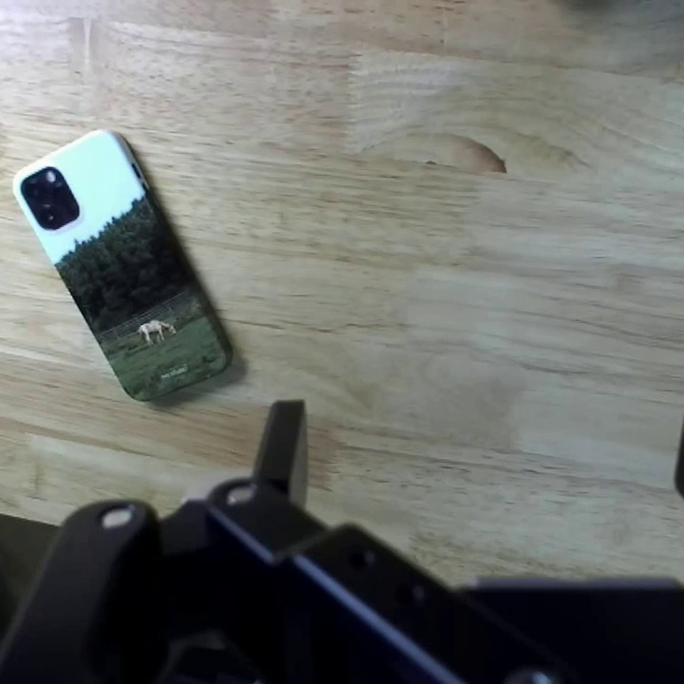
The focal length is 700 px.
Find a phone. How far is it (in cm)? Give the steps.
Pixel: (124, 266)
Edges: (61, 148), (191, 392)
Size in the image = √((191 - 61)² + (392 - 148)²) = 276 px
True size ≈ 15.5 cm
Distance from the camera = focal length × true size / size in the image = 700 × 15.5 / 276 = 39.3 cm
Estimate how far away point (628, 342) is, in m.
0.367
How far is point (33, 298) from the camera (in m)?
0.425
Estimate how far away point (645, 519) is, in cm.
40.1
